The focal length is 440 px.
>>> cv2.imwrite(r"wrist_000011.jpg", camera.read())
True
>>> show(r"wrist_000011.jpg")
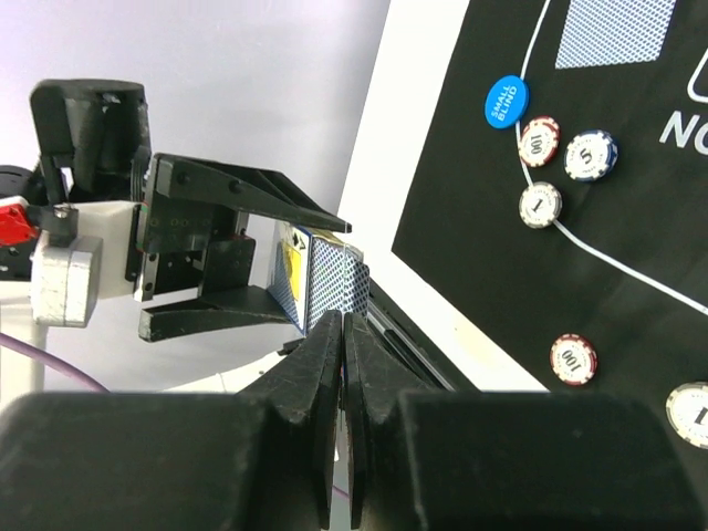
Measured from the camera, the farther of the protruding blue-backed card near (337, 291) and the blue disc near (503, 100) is the blue disc.
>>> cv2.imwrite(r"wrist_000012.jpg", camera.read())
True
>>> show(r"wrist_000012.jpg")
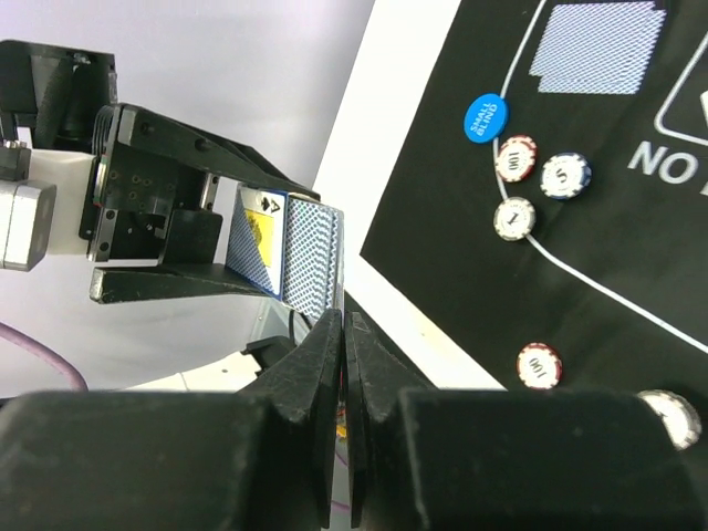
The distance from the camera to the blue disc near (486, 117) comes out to 44.6 centimetres.
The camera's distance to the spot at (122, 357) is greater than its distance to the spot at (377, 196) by 16.2 centimetres.
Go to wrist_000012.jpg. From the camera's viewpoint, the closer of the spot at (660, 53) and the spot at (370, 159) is the spot at (660, 53).
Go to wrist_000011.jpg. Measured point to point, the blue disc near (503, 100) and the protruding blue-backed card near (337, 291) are 31.0 centimetres apart.
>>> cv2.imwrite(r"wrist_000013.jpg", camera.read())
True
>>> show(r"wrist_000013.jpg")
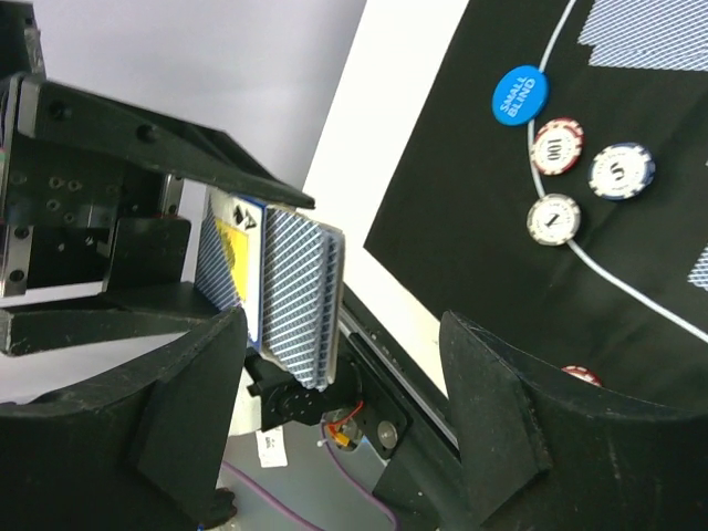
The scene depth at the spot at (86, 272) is 21.7 centimetres.
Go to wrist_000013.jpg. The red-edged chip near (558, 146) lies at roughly 34.6 centimetres from the camera.
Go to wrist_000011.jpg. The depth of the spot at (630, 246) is 33.3 centimetres.
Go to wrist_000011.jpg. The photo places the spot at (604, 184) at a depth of 35.0 centimetres.
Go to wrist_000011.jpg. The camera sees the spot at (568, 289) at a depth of 37.7 centimetres.
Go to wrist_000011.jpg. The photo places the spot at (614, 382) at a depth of 34.3 centimetres.
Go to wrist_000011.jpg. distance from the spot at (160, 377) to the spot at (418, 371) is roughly 49.4 centimetres
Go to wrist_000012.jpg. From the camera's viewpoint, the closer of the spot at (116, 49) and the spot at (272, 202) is the spot at (272, 202).
